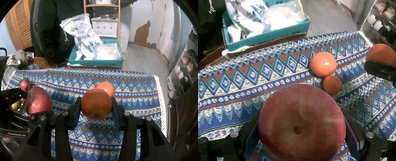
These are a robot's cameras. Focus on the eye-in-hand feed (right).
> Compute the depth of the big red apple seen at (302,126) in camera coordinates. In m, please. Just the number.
0.074
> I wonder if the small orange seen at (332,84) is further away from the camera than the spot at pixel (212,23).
no
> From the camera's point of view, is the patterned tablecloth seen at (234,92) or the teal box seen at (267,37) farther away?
teal box
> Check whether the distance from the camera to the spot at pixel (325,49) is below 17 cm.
no
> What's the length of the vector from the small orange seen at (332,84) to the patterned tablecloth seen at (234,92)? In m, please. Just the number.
0.231
